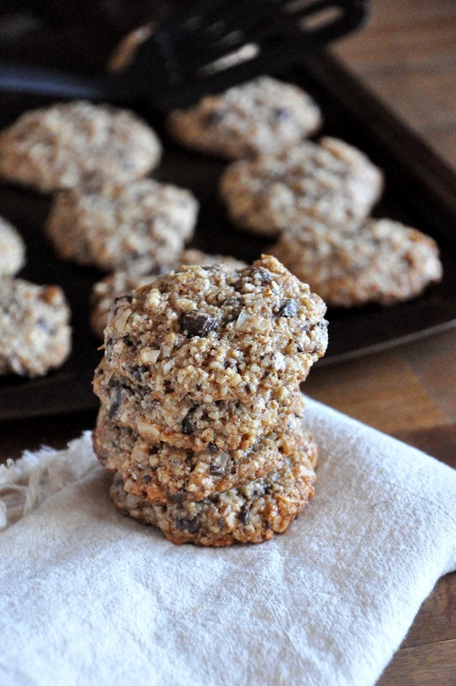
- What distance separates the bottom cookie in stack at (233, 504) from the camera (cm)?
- approximately 41 centimeters
